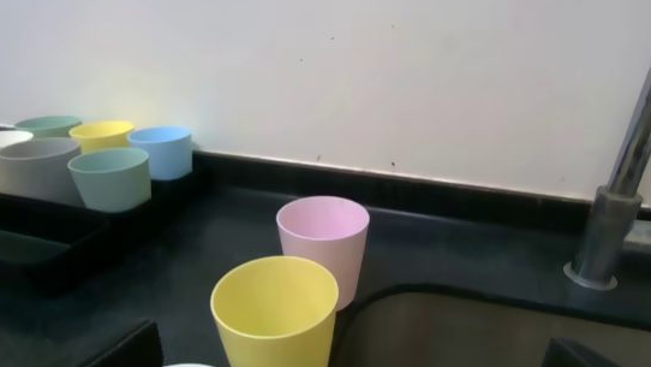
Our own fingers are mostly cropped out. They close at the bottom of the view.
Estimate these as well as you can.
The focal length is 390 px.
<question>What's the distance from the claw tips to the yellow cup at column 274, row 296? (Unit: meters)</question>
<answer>0.184 meters</answer>
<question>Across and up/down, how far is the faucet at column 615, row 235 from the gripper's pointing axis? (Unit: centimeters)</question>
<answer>23.3 centimeters right, 11.0 centimeters down</answer>
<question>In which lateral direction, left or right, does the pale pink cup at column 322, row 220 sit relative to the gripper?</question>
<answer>left</answer>
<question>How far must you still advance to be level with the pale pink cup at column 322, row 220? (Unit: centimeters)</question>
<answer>23.7 centimeters</answer>
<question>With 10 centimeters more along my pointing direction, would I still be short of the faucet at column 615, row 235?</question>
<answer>yes</answer>
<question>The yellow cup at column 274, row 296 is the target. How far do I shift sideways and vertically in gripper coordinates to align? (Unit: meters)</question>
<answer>0.056 meters left, 0.104 meters down</answer>
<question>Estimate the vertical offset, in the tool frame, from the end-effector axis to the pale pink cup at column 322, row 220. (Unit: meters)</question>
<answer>0.099 meters down</answer>
